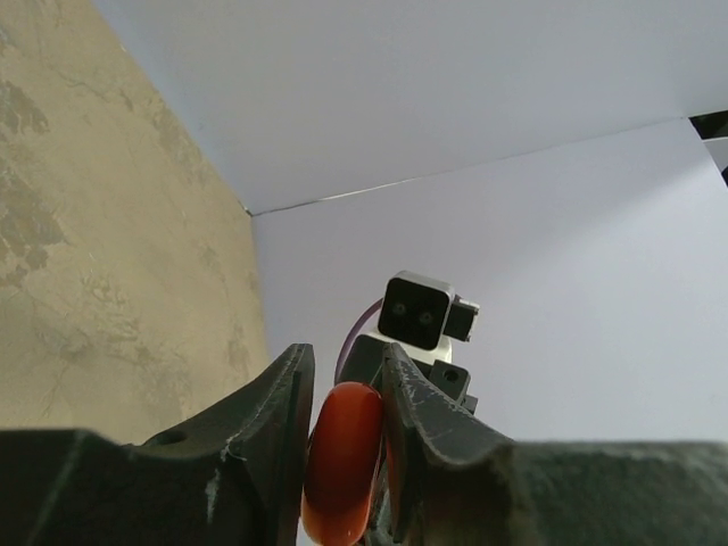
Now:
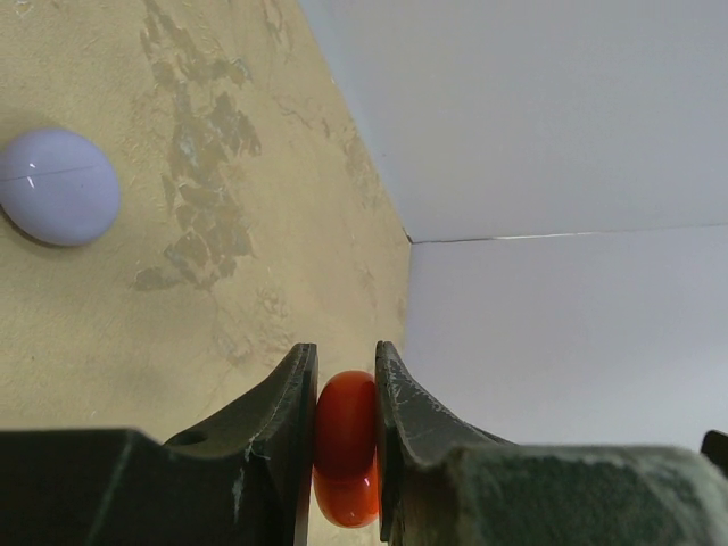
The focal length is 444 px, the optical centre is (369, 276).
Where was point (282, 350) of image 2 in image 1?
[129, 339]
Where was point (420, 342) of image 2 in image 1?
[279, 310]
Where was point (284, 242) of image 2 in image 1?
[104, 226]
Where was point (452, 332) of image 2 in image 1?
[307, 294]
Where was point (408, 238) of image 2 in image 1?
[247, 211]
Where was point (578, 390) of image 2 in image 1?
hidden
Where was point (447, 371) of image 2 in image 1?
[310, 331]
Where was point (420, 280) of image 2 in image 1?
[267, 250]
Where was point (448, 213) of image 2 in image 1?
[281, 179]
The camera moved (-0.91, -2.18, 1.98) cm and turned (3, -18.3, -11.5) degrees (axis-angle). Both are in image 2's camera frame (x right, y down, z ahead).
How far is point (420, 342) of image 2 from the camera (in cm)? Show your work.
In image 1: (279, 310)
Lens distortion: small
With the camera's turn undone = (279, 310) rotated by (-3, 18.3, 11.5) degrees = (414, 329)
Disparity in y = 329 - 342 = -13 px
Pixels from centre = 329 - 276 = 53 px
Depth = (focal length · move down - pixels from centre · move ahead) / disparity = (444 · (-2.18) - 53 · 1.98) / (-13) = (-967.92 - 104.94) / (-13) = -1072.86 / (-13) = 82.5 cm
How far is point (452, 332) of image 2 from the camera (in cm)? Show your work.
In image 1: (307, 294)
Lens distortion: small
With the camera's turn undone = (307, 294) rotated by (-3, 18.3, 11.5) degrees = (444, 319)
Disparity in y = 319 - 332 = -13 px
Pixels from centre = 319 - 276 = 43 px
Depth = (focal length · move down - pixels from centre · move ahead) / disparity = (444 · (-2.18) - 43 · 1.98) / (-13) = (-967.92 - 85.14) / (-13) = -1053.06 / (-13) = 81.0 cm
